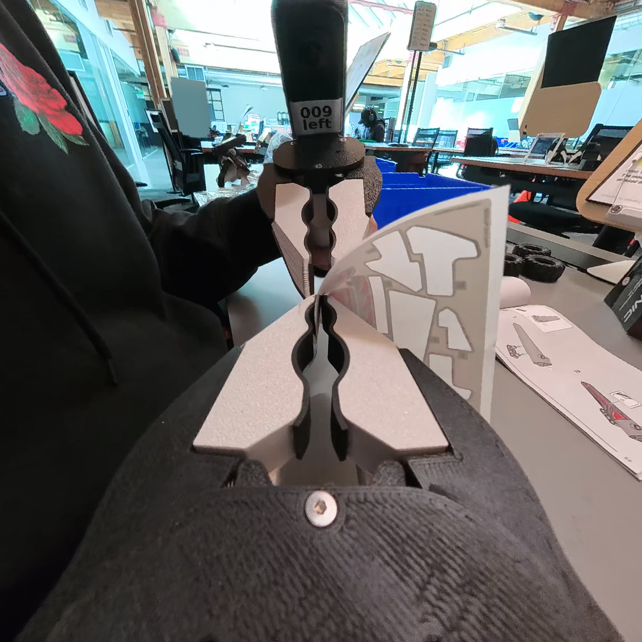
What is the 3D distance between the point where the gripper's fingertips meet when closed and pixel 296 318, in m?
0.046

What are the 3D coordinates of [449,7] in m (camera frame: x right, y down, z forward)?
(2.246, -5.467, 4.693)

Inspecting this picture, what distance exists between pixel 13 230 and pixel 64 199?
0.155 ft

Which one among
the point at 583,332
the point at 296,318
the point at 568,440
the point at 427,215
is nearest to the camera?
the point at 427,215

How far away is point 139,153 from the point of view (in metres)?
4.414

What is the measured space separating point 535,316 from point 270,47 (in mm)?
6610

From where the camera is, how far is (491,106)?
4951 millimetres

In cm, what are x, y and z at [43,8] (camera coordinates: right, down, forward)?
(-366.8, -413.3, 356.6)

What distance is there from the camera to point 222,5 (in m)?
4.306

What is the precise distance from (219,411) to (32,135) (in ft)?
0.704

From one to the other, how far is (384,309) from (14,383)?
16.1 centimetres

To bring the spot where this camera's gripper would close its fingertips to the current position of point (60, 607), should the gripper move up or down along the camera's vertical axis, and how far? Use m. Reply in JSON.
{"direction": "down", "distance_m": 0.059}

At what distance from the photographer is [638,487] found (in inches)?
6.82

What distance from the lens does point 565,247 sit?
57.0 centimetres

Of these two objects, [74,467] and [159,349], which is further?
[159,349]

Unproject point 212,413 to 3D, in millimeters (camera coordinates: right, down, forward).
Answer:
(-29, 25, 72)

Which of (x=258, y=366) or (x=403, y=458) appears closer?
(x=403, y=458)

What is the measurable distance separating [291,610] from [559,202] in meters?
2.948

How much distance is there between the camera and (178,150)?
2.669m

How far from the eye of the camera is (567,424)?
211 mm

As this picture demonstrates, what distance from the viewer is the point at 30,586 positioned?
95mm

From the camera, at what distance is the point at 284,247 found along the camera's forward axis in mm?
171

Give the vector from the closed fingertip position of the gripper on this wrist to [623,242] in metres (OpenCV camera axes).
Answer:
(0.780, -0.187, 0.542)

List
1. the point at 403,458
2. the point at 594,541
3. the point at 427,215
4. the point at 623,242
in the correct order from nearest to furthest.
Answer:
the point at 403,458, the point at 427,215, the point at 594,541, the point at 623,242

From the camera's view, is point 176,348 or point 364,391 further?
point 176,348

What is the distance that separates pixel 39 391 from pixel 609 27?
225.5 cm

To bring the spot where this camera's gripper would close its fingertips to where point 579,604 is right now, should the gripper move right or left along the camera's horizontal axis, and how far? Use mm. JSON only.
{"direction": "right", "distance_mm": 41}
